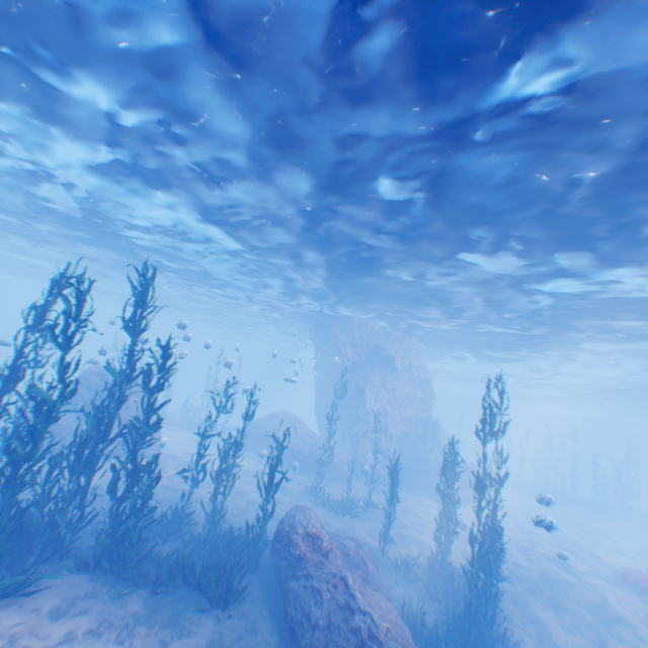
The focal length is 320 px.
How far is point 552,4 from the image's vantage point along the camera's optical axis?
5512mm

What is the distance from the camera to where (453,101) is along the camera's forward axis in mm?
7527

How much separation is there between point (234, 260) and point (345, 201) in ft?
35.4

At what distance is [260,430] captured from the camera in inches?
1011

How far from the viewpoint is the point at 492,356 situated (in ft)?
104

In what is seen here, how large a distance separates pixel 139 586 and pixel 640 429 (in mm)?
93906

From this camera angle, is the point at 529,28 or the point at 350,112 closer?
the point at 529,28

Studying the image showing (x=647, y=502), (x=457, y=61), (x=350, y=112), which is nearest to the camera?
(x=457, y=61)

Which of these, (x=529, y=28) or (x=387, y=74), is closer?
(x=529, y=28)

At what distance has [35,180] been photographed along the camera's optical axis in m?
15.7

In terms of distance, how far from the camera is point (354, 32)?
6562 mm

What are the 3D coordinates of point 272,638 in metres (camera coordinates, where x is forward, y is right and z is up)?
(7.82, -1.23, -7.59)

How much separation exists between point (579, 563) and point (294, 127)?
2433 cm

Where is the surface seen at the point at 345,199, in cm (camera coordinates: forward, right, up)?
(1205, 81, 461)

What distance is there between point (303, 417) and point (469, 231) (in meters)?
69.9

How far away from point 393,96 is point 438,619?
15.5 meters

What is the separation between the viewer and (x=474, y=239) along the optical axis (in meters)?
12.8

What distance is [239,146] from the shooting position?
10.5 meters

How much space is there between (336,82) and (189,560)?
519 inches

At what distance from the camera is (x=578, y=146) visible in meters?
7.96

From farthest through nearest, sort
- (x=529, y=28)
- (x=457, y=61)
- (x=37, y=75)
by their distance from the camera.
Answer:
(x=37, y=75) → (x=457, y=61) → (x=529, y=28)

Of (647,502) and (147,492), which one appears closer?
(147,492)

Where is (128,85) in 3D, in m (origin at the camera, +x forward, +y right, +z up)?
(9.03, -5.46, 6.65)
